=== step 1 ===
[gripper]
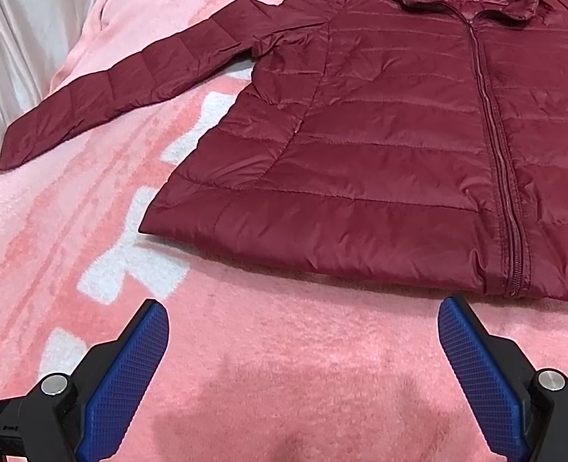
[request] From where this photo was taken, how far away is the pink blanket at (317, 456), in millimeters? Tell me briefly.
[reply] The camera is 179 millimeters from the pink blanket at (317, 456).
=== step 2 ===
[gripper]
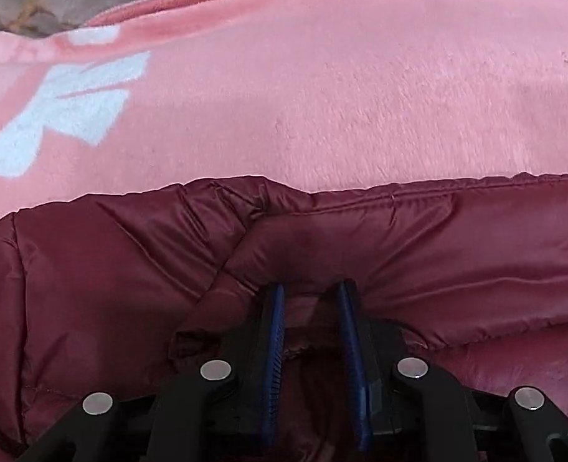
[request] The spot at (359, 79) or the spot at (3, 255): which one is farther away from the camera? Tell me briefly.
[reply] It would be the spot at (359, 79).
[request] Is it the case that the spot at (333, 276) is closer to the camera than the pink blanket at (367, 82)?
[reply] Yep
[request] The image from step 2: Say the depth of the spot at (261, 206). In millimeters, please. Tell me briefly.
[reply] 124 millimeters.
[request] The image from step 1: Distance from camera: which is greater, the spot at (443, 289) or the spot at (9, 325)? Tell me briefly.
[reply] The spot at (9, 325) sits farther back.
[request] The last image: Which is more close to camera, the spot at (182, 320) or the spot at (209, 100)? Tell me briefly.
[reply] The spot at (182, 320) is closest.
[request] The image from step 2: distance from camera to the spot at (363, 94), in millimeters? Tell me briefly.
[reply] Depth: 146 millimeters.
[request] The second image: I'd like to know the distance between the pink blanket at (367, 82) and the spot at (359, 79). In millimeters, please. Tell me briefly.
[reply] It comes to 4 millimeters.
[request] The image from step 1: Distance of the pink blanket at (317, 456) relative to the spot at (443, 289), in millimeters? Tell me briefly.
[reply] That's roughly 114 millimeters.
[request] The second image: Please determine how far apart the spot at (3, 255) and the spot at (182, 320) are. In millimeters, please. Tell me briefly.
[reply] approx 74 millimeters
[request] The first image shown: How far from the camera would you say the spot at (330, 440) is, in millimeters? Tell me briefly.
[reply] 183 millimeters, roughly.
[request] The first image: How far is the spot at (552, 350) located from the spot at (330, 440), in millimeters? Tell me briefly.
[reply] Roughly 139 millimeters.
